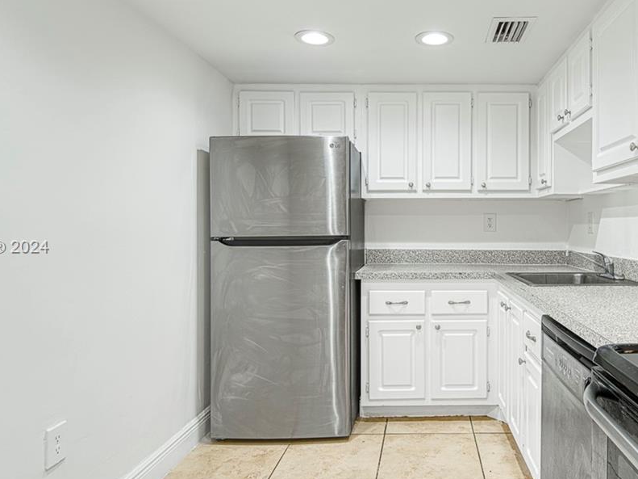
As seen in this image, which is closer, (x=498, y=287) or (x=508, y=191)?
(x=498, y=287)

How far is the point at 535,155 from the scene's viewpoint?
2.95 metres

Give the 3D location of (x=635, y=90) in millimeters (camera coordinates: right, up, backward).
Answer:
(1112, 529, -1484)

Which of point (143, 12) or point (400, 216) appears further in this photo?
point (400, 216)

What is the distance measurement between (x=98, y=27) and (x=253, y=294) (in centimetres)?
139

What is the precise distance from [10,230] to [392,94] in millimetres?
2206

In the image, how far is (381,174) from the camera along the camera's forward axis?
3.20 metres

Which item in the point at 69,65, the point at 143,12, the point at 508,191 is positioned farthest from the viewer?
the point at 508,191

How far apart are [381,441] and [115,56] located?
2.24 m

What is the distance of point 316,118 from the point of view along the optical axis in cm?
328

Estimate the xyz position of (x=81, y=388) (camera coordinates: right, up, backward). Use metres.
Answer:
(-0.83, -0.55, -2.06)

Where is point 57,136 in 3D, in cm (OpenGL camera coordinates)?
(-86, 36, -198)

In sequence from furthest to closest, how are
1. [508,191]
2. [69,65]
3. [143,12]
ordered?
1. [508,191]
2. [143,12]
3. [69,65]

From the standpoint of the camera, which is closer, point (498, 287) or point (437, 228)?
point (498, 287)

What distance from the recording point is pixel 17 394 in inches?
70.5

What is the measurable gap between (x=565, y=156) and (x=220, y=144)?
1.95 metres

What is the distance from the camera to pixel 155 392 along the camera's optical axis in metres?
2.52

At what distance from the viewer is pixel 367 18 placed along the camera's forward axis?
2.25 m

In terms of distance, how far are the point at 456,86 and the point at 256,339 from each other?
2018 millimetres

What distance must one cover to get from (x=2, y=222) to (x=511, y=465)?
2242 millimetres

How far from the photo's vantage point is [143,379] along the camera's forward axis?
95.6 inches

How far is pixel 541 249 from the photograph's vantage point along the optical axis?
10.6 ft

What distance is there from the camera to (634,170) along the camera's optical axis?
1522 millimetres
